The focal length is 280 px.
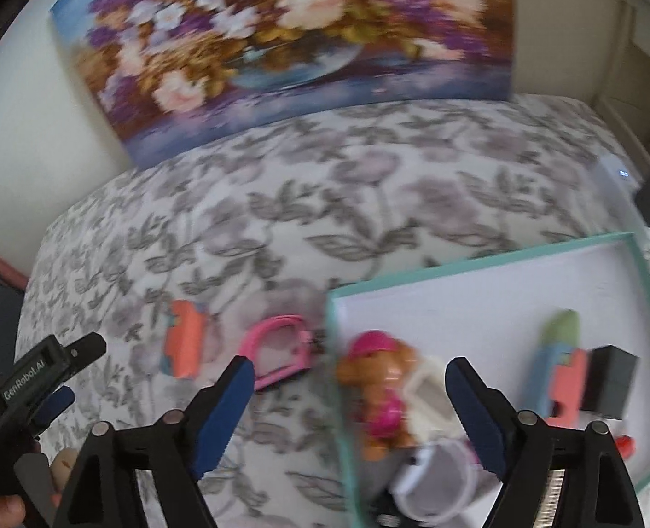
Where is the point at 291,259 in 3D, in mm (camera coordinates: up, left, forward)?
(4, 29, 245)

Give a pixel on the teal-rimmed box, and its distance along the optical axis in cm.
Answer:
(480, 264), 17.9 cm

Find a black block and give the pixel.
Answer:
(612, 381)

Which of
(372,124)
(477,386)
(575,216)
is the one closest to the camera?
(477,386)

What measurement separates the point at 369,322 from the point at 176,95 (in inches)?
15.12

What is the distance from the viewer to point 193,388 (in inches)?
8.47

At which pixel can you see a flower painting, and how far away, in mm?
(287, 40), 256 mm

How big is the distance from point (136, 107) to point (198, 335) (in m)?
0.357

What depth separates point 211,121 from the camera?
1.134ft

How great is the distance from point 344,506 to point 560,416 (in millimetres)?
164

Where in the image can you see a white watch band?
[439,487]

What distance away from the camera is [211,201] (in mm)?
308

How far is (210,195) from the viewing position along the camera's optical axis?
31.3 centimetres

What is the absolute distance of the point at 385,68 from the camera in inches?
11.04

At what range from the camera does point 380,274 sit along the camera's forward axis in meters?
0.219

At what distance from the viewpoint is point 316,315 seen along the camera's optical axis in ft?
0.717

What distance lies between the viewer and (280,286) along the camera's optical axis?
0.777 ft

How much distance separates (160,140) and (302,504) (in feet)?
1.611

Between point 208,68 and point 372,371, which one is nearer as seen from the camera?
point 372,371

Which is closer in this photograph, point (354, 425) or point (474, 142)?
point (354, 425)

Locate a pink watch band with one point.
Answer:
(280, 351)

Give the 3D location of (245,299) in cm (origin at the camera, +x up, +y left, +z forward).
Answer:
(-3.1, 7.0, 24.0)
